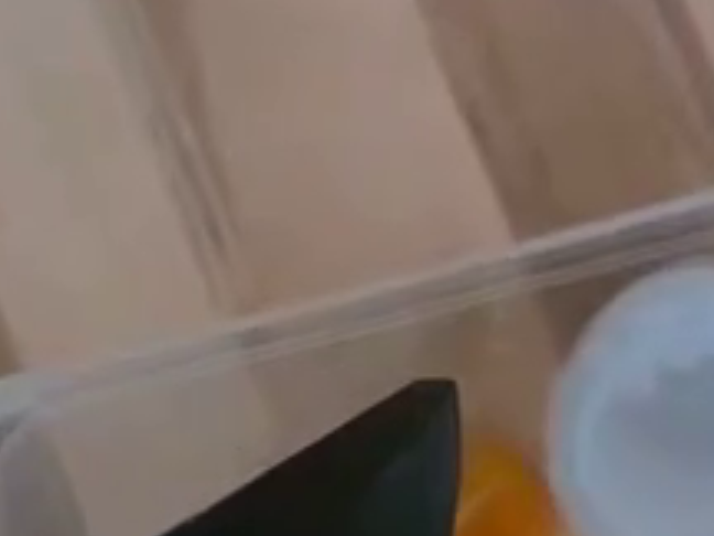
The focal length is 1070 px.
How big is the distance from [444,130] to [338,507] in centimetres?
10.6

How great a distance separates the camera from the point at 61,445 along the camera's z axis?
202 millimetres

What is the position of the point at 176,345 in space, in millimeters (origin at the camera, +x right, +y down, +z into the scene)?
(-28, 13, 194)

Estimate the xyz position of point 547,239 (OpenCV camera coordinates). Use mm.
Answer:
(31, -5, 172)

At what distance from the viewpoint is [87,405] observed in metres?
0.200

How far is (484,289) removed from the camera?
0.577 feet

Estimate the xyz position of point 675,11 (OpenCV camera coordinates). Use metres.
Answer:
(0.050, -0.041, 0.162)

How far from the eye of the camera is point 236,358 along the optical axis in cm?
19.1

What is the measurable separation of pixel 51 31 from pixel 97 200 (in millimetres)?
29

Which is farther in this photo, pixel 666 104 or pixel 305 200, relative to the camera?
pixel 305 200

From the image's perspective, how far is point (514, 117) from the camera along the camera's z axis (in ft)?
0.564

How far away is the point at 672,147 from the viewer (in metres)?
0.164

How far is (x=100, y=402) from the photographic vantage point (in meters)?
0.199

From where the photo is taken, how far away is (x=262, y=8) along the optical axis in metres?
0.184

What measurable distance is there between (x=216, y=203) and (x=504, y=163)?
0.049 m

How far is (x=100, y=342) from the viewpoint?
198mm

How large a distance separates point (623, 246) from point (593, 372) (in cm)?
6.4

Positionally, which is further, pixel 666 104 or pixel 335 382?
pixel 335 382

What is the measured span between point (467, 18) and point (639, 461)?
90 millimetres

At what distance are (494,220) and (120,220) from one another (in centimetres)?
6.3
